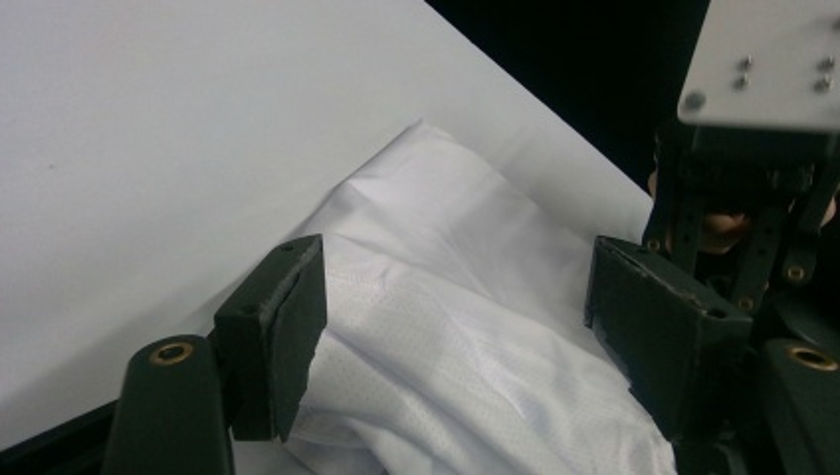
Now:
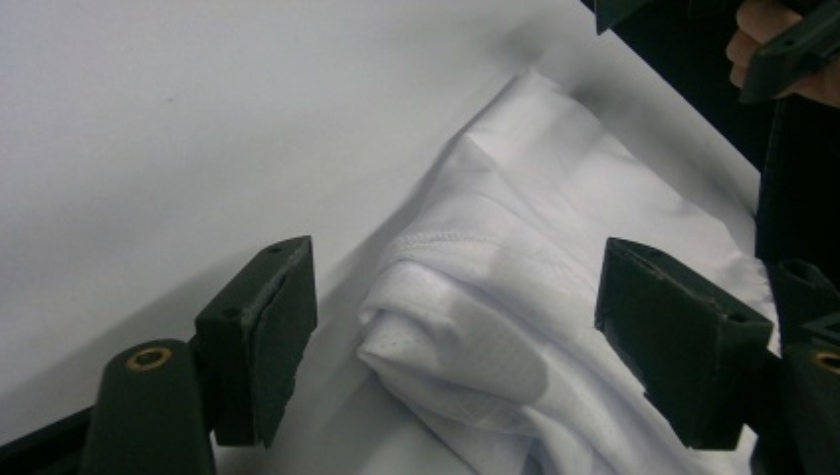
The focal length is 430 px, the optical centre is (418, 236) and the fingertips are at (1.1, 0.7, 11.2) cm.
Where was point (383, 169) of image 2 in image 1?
[261, 218]
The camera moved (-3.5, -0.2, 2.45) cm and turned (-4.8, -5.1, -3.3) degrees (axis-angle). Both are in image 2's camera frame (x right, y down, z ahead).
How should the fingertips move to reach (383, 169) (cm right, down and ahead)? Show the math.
Same point in image 1: (261, 218)
Lens distortion: small
Corrected for the turn = (261, 218) rotated by (4.8, 5.1, 3.3) degrees = (304, 175)
Shift in x = 304 − 383 = -79 px
Pixels from centre = 304 − 418 = -114 px
Depth = (focal length × move right − pixels from centre × move ahead) ÷ shift = (430 × (-3.5) − (-114) × 2.45) ÷ (-79) = (-1505 − (-279.3)) ÷ (-79) = -1225.7 ÷ (-79) = 15.5 cm
Right of the camera = (x − centre x) × depth ÷ focal length = (383 − 418) × 15.5 ÷ 430 = -1.3 cm
Down from the camera = (y − centre y) × depth ÷ focal length = (169 − 236) × 15.5 ÷ 430 = -2.4 cm
From the fingertips = (right, down, depth) − fingertips = (-1.3, -2.4, 15.5) − (1.1, 0.7, 11.2) = (-2.4, -3.1, 4.3) cm
If I closed now, would that point be between the fingertips? no
